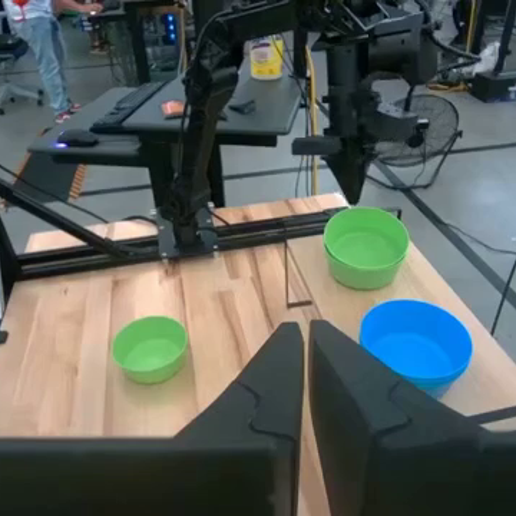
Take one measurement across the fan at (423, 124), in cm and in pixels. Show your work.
Real span ~ 46.5 cm
Opposite edges: (407, 167), (435, 94)
Apparent span = sqrt((435 - 407)**2 + (167 - 94)**2) = 78 px
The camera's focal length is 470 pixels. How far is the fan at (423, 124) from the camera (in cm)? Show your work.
Distance from the camera = focal length * real span / apparent span = 470 * 46.5 / 78 = 280.2 cm
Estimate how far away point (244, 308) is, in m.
0.852
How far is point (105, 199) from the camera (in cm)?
294.4
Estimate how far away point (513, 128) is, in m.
3.620
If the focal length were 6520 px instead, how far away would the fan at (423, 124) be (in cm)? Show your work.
Distance from the camera = focal length * real span / apparent span = 6520 * 46.5 / 78 = 3886.9 cm
